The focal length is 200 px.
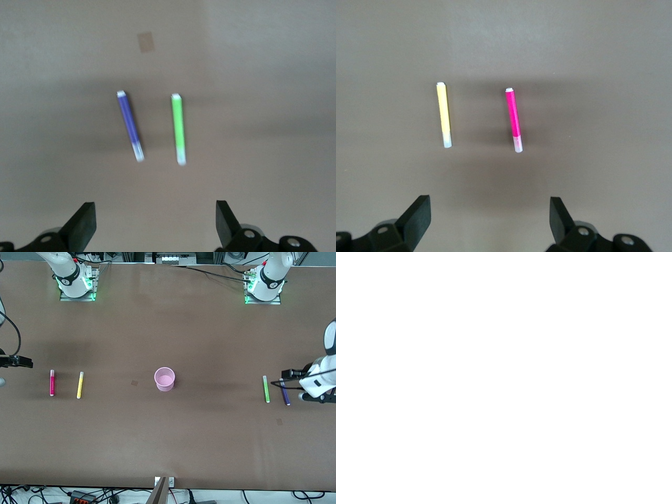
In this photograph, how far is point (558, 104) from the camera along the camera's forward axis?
1.299 ft

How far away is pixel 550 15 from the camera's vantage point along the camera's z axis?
1.137 feet

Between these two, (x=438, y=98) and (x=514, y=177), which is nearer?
(x=438, y=98)

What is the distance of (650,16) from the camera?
344mm

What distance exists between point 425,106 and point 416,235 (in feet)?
1.025

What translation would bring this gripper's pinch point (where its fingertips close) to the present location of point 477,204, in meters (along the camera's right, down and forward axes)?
(-0.054, 0.122, 0.310)

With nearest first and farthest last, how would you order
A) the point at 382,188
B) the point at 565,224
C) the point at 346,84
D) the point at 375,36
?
the point at 565,224 → the point at 375,36 → the point at 346,84 → the point at 382,188

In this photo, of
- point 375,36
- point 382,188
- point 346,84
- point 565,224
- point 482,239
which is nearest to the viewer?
point 565,224

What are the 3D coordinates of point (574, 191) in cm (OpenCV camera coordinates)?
(15.7, 14.6, 45.8)

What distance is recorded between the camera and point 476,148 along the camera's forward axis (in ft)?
1.407

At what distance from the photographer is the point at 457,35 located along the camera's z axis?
359 mm

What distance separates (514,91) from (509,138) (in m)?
0.098

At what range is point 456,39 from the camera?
1.186 feet

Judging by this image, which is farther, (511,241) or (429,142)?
(511,241)

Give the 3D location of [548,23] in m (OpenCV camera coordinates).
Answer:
(0.075, -0.180, 0.351)

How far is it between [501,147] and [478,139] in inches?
2.00

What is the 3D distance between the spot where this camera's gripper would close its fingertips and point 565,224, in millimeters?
67

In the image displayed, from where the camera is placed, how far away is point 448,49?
0.367 meters

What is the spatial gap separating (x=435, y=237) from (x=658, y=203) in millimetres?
540

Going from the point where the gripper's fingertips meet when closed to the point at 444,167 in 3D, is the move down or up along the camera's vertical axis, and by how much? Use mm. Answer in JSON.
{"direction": "down", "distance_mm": 30}

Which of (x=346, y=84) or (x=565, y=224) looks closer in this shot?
(x=565, y=224)

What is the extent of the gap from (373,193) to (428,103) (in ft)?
0.870

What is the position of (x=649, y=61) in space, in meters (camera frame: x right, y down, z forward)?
(0.264, -0.120, 0.367)

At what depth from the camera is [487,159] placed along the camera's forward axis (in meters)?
0.436

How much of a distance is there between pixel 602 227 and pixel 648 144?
0.748 feet

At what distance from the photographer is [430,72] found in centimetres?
38.0

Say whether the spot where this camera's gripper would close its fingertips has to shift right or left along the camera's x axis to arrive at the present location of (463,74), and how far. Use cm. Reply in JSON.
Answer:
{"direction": "left", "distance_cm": 6.8}
